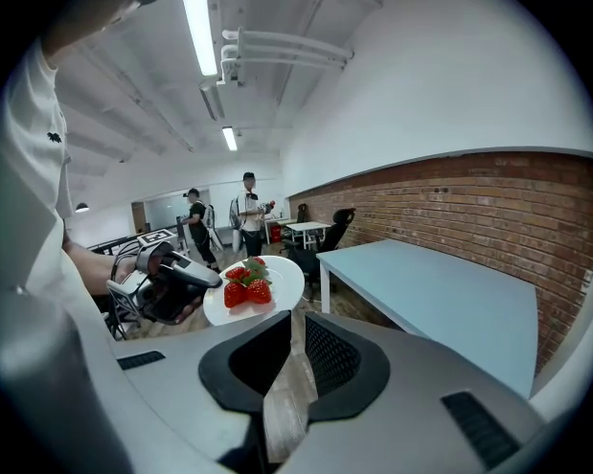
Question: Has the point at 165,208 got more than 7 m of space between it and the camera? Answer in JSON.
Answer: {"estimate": false}

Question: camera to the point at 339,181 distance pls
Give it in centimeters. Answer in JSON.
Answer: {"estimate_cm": 190.7}

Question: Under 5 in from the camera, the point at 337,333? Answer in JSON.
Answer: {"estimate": true}

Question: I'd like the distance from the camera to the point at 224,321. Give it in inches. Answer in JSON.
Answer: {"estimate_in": 6.1}

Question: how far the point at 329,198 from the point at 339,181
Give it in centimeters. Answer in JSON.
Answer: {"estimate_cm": 39.9}

